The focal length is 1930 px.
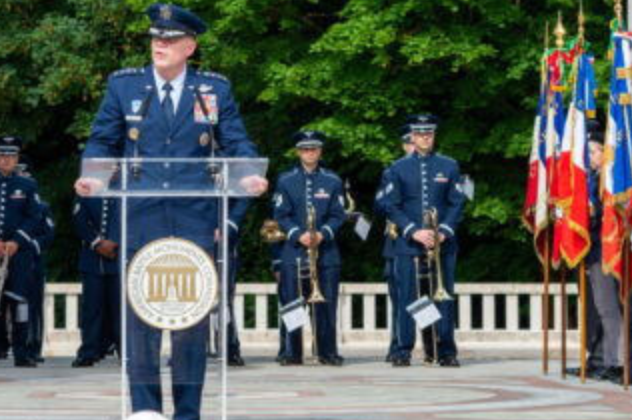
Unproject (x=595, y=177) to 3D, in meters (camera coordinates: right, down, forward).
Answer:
(2.36, -0.28, 16.55)

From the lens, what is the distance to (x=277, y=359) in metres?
21.3

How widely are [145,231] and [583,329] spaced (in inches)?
309

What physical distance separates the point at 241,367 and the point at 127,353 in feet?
33.7

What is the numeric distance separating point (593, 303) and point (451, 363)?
9.32 feet

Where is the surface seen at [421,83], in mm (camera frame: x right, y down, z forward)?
(1534, -1863, 28393)

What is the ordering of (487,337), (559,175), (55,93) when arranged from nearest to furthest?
(559,175) < (487,337) < (55,93)

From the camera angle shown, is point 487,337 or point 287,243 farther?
point 487,337

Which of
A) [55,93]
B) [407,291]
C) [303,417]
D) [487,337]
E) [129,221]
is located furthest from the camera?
[55,93]

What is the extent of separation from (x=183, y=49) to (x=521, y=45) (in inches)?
754

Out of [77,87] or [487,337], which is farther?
[77,87]

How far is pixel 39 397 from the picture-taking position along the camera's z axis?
46.3ft

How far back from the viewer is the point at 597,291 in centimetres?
1678

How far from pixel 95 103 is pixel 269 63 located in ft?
12.6

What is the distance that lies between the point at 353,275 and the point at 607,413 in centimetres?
1846

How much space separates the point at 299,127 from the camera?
1177 inches

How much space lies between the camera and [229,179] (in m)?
9.16

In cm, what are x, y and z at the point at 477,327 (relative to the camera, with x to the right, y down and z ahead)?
(235, 172, 2852)

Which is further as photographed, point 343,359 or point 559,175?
point 343,359

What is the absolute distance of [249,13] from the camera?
2847 cm

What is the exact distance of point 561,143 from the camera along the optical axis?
1690cm

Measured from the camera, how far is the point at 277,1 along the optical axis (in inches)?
1136

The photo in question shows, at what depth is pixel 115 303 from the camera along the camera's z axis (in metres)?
19.4
